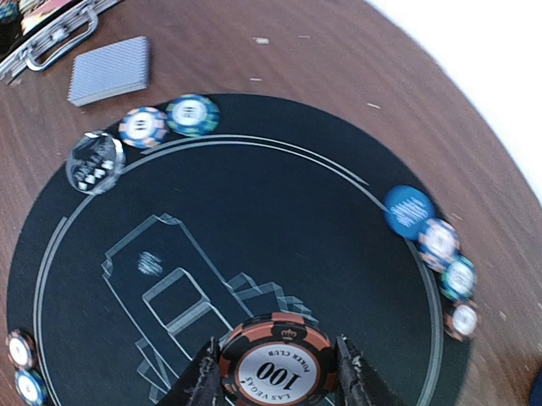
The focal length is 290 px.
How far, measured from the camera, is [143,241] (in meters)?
0.224

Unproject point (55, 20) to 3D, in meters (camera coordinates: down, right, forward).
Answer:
(-0.225, -0.273, 0.234)

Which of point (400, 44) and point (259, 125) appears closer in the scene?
point (259, 125)

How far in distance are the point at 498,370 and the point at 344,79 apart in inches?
14.92

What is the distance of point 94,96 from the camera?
0.240 m

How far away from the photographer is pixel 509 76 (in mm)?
244

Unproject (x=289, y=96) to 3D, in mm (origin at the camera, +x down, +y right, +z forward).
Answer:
(-101, 14, 266)

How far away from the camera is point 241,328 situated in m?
0.083

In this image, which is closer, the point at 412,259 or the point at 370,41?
the point at 412,259

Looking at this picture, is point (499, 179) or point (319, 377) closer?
point (319, 377)

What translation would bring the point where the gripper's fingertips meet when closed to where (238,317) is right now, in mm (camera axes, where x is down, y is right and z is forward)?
(40, -31, 126)

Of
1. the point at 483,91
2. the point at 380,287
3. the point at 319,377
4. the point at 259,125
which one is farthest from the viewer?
the point at 483,91

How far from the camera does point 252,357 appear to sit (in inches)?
3.19

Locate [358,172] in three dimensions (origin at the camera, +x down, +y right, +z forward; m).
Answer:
(-0.026, 0.076, 0.253)

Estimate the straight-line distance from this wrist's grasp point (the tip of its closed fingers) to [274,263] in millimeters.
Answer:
138

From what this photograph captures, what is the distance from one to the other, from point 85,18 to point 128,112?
0.180 meters

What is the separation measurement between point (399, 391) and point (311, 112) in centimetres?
28.0

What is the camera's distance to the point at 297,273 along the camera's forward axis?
0.754 ft

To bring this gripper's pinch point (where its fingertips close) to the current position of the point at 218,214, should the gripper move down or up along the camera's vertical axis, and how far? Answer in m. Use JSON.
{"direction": "up", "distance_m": 0.044}

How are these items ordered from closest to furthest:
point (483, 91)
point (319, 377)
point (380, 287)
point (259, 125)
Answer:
1. point (319, 377)
2. point (380, 287)
3. point (259, 125)
4. point (483, 91)

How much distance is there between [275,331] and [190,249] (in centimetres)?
16.1

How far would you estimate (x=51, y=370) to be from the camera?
187mm

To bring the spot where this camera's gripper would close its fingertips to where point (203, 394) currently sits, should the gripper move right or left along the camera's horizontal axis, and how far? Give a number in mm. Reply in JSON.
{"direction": "left", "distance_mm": 21}

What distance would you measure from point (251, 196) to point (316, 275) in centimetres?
8.5

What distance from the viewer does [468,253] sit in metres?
0.249

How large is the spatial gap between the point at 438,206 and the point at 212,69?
0.872 feet

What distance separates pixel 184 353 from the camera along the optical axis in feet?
0.680
